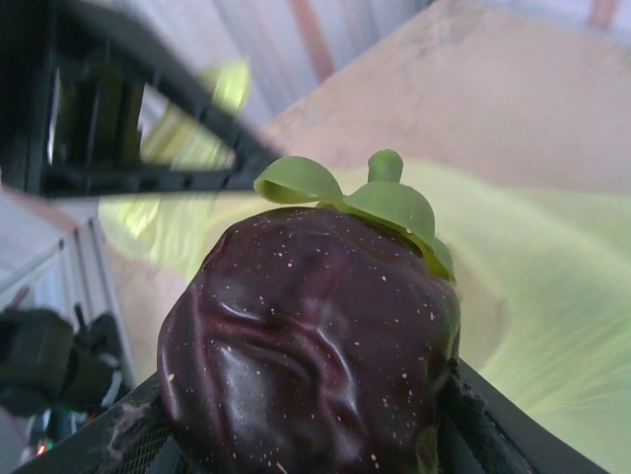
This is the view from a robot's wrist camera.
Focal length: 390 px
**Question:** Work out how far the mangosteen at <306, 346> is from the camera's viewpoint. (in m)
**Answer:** around 0.067 m

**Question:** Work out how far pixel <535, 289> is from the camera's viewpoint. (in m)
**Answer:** around 0.352 m

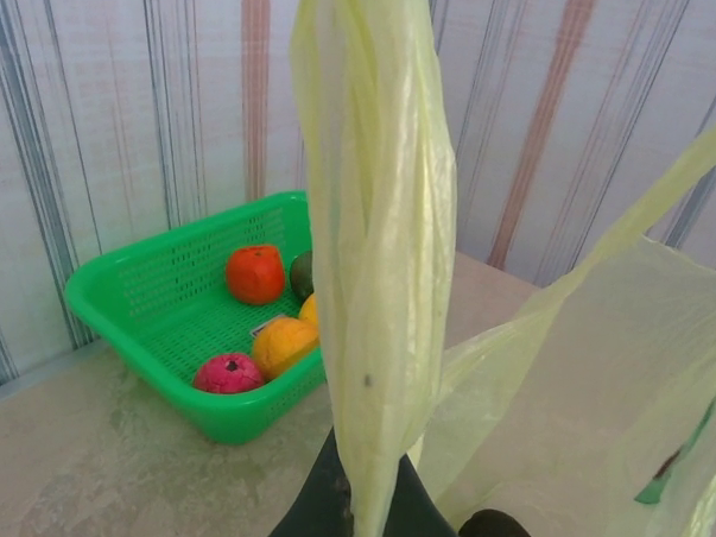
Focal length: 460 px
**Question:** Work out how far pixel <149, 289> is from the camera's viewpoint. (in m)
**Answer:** around 0.517 m

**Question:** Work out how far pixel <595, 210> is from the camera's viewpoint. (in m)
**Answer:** around 0.693 m

